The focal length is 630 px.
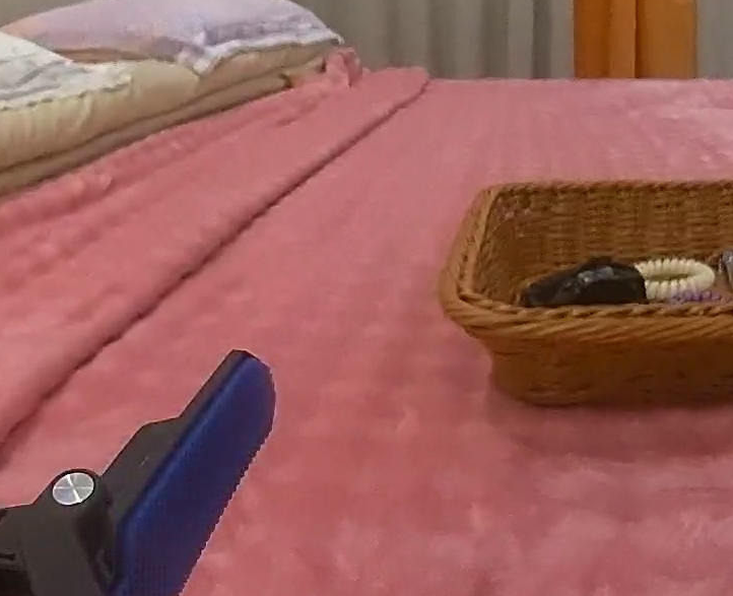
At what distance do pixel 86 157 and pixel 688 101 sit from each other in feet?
3.287

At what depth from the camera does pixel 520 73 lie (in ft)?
6.231

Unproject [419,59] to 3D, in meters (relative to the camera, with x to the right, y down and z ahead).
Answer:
(0.162, -0.795, 1.985)

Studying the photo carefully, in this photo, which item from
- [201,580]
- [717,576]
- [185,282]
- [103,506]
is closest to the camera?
[103,506]

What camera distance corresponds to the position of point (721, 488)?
0.684ft

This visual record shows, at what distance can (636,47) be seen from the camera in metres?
1.760

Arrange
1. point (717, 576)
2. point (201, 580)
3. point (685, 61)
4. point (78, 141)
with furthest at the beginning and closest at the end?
point (685, 61) > point (78, 141) > point (201, 580) > point (717, 576)

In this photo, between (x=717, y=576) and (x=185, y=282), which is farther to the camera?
(x=185, y=282)

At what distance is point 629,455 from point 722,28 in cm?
201.6

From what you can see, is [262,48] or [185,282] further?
[262,48]

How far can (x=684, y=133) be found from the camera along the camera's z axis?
0.763 m

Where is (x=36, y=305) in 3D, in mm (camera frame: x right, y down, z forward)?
(-236, 16, 400)

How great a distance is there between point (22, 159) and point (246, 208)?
0.243m

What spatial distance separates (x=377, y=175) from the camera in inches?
26.88

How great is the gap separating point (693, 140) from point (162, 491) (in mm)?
805

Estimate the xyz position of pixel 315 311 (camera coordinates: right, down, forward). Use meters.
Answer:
(-0.033, 0.009, 0.396)

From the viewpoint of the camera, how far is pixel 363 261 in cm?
46.0

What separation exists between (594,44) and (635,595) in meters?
1.990

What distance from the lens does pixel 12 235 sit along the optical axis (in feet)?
1.577

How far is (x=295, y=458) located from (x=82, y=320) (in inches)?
7.59

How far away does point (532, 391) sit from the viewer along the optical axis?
0.280 metres

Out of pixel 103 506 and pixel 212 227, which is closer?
pixel 103 506

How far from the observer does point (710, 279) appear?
31.5 cm
